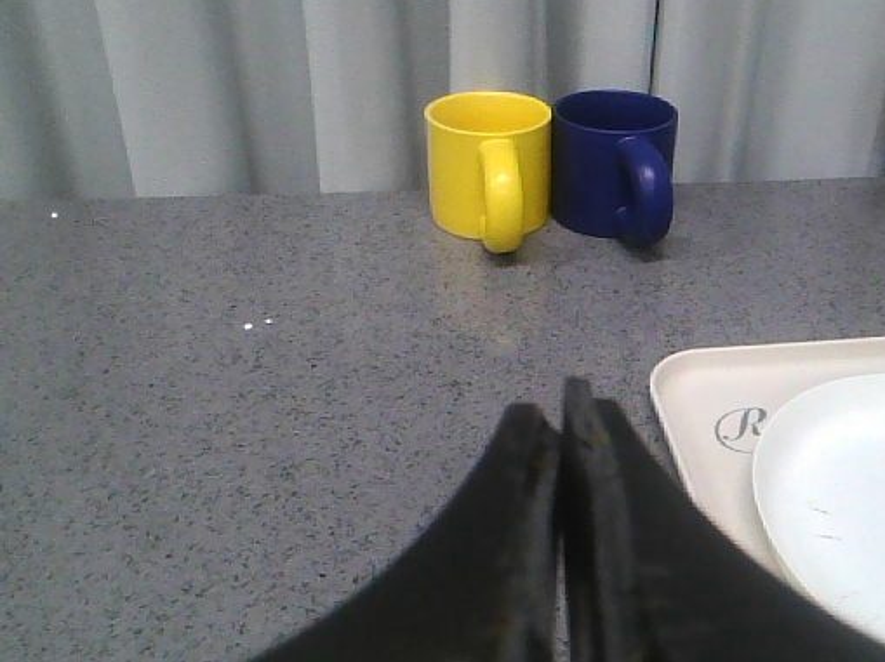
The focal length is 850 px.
Between the yellow mug at column 489, row 136 and the blue mug at column 612, row 136, what's the distance?
Approximately 8.2 cm.
how wide the yellow mug at column 489, row 136 is?
Approximately 8.6 cm.
